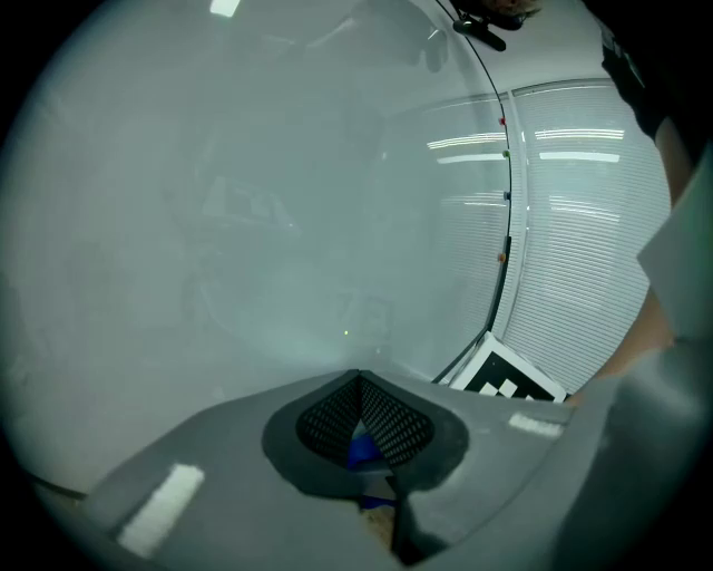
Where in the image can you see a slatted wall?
[591, 257]

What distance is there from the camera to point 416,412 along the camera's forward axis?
2.29 inches

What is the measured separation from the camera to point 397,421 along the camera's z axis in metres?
0.07

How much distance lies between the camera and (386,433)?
0.241ft

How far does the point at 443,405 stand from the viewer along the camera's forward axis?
0.06 metres
